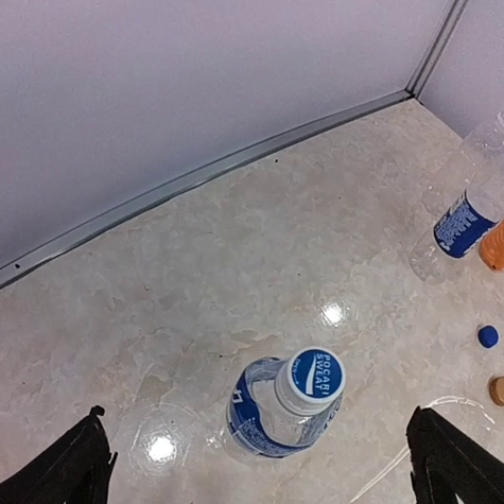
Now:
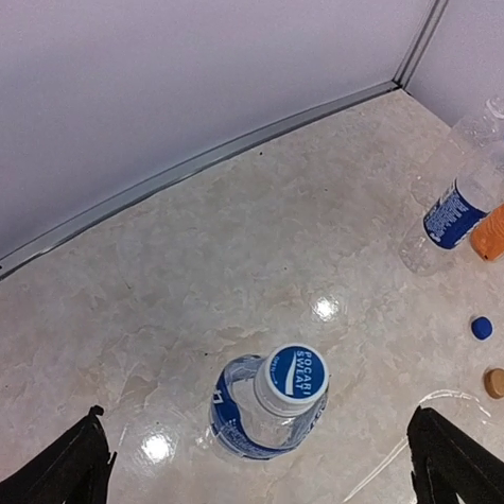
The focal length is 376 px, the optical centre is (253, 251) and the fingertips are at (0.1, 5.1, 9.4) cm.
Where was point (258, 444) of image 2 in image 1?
[276, 441]
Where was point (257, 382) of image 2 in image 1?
[278, 382]
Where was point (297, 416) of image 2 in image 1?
[314, 415]
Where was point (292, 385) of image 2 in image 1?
[312, 386]
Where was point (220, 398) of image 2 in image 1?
[239, 397]
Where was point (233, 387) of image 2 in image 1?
[254, 387]
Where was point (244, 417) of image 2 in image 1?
[263, 416]
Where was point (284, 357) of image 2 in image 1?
[305, 359]
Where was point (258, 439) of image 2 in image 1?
[276, 437]
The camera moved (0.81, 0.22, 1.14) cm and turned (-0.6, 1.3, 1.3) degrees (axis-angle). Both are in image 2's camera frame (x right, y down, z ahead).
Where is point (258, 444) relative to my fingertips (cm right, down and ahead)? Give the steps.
Same point in image 1: (276, 441)
Lens distortion: too large to triangulate
Depth ≈ 17.5 cm
Right of the camera ≈ 0.2 cm
Down from the camera ≈ 9.9 cm
From the fingertips = (right, down, depth) - fingertips = (0.2, 9.9, 17.5) - (0.1, 5.1, 9.4) = (0.1, 4.8, 8.1) cm
Would closing now pinch that exact spot? no
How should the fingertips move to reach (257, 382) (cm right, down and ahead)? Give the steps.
Same point in image 1: (278, 382)
Lens distortion: too large to triangulate
Depth ≈ 16.1 cm
Right of the camera ≈ 0.2 cm
Down from the camera ≈ 5.9 cm
From the fingertips = (right, down, depth) - fingertips = (0.2, 5.9, 16.1) - (0.1, 5.1, 9.4) = (0.1, 0.8, 6.7) cm
Would closing now pinch that exact spot? no
